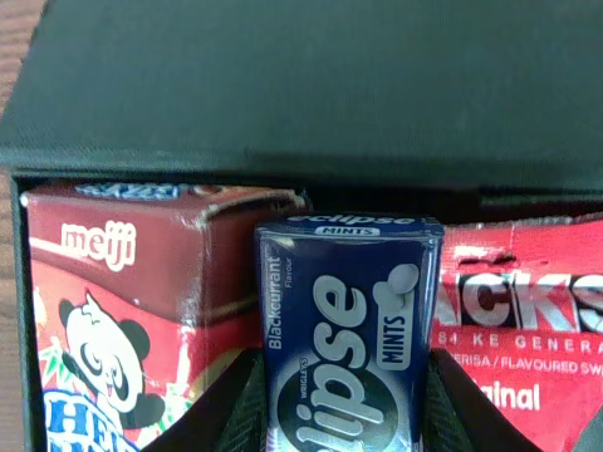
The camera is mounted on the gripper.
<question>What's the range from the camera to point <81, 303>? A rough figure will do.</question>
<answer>That's 97 mm.</answer>
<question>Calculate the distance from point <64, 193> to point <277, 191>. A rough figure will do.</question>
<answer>That's roughly 50 mm.</answer>
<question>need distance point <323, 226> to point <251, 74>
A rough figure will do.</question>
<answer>The distance is about 41 mm.</answer>
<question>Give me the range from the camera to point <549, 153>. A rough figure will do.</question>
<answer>About 82 mm from the camera.</answer>
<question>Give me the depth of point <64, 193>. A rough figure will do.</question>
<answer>It's roughly 100 mm from the lens.</answer>
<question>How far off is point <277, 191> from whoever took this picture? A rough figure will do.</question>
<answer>That's 95 mm.</answer>
